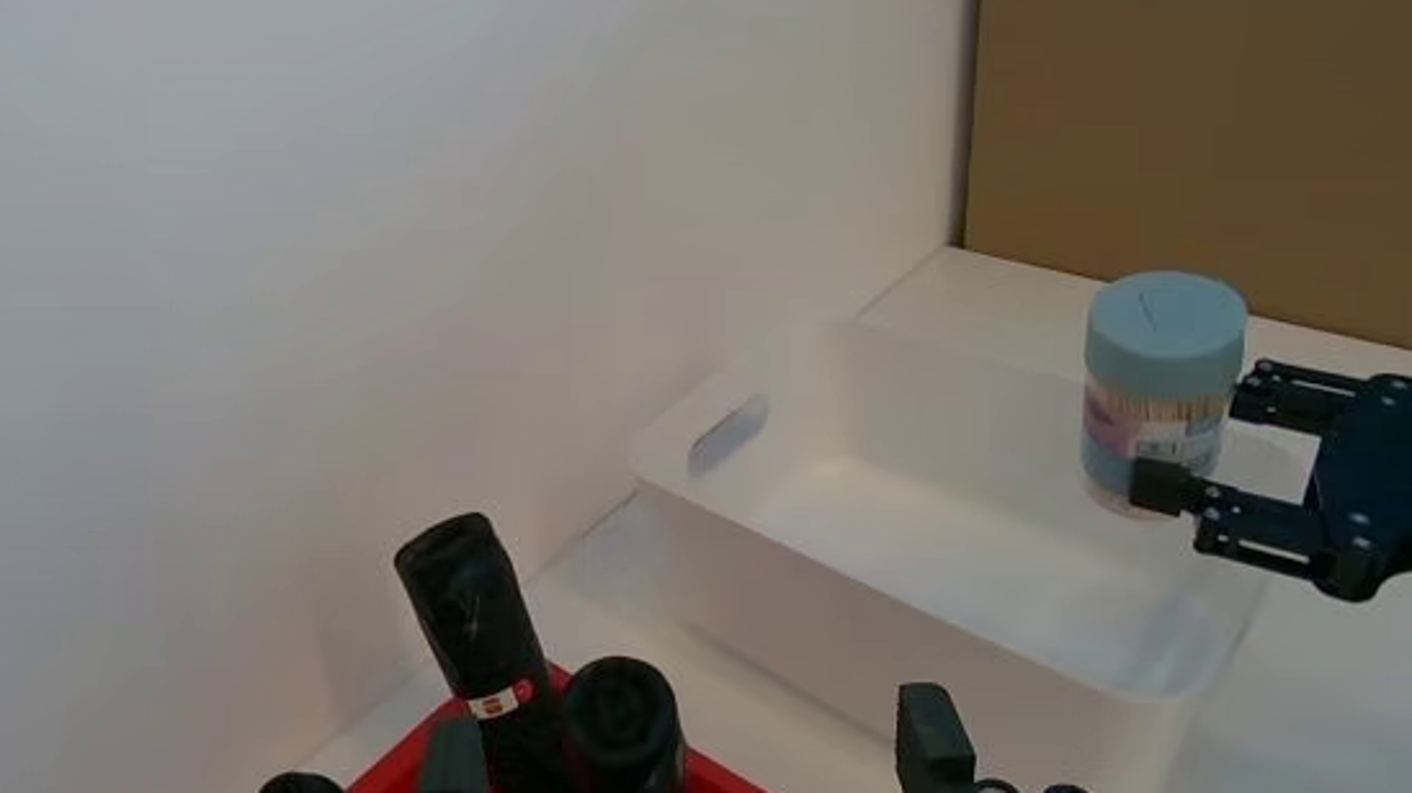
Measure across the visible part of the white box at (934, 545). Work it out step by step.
True size ≈ 21.7 cm
Edges: (845, 712), (1029, 372)
Size in the image = sqrt((1029 - 845)^2 + (712 - 372)^2) = 387 px
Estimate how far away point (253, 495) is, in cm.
46.4
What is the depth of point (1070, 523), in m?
0.594
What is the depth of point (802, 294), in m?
0.776
